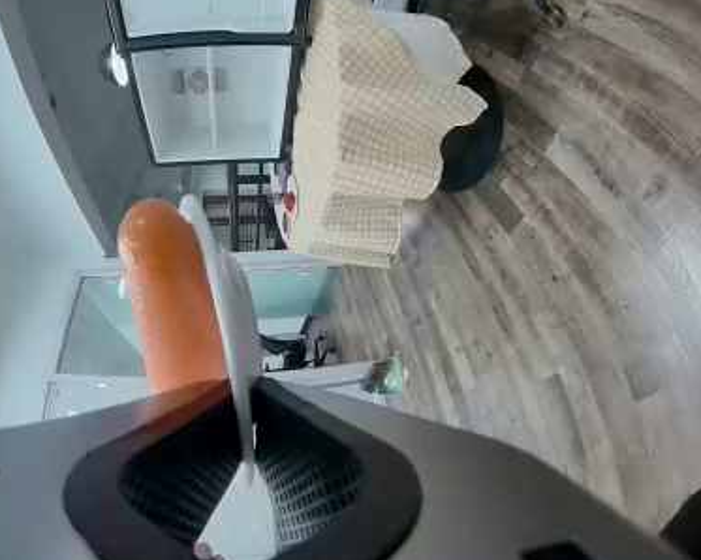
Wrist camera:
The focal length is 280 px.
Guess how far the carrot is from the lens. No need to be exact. It's roughly 8 centimeters from the lens.
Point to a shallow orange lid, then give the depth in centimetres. This photo doesn't show any shallow orange lid.
